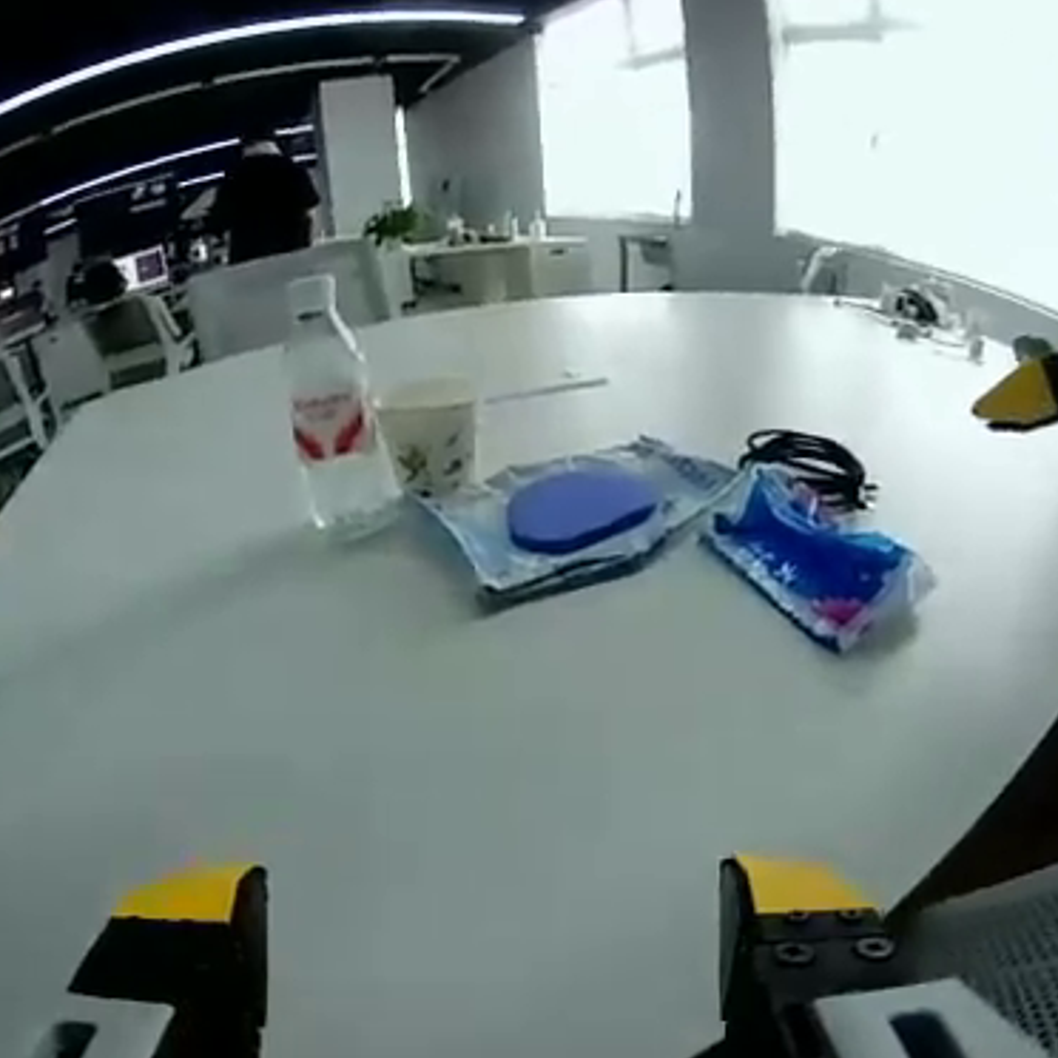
In standard image coordinates, where y grows downward, which of the blue packet seen at 846,581 or the paper cup has the smaller y value? The paper cup.
Should a centred tool travel away from or towards the left side of the frame to grab the blue packet seen at 846,581? Away from.
If a tape measure were stretched from the paper cup to the blue packet seen at 846,581, which way would it unroll in the image, left or right? Right.
